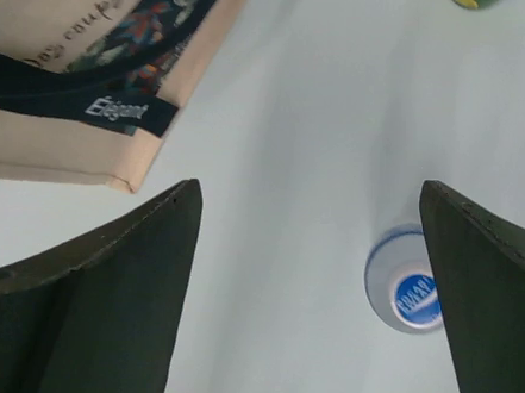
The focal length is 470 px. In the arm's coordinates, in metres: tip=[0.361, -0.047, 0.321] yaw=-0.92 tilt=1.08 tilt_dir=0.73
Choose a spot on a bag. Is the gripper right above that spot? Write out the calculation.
Bag: at (63, 82)
Where the gripper would land: (360, 209)
Offset right in the picture ≈ -0.186 m
Offset up in the picture ≈ 0.080 m
Picture right, in the arm's axes = (cos(yaw), sin(yaw)) = (cos(-0.92), sin(-0.92)) = (0.606, -0.796)
Picture up, in the arm's axes = (-sin(yaw), cos(yaw)) = (0.796, 0.606)
Move = offset right × picture right + offset up × picture up = -0.186 × (0.606, -0.796) + 0.080 × (0.796, 0.606) = (-0.049, 0.197) m
New position = tip + move = (0.361, -0.047) + (-0.049, 0.197) = (0.312, 0.150) m
Length of the move = √((-0.049)² + 0.197²) = 0.203 m
Lined up (within 0.02 m)? 0.203 ≥ 0.02, so no
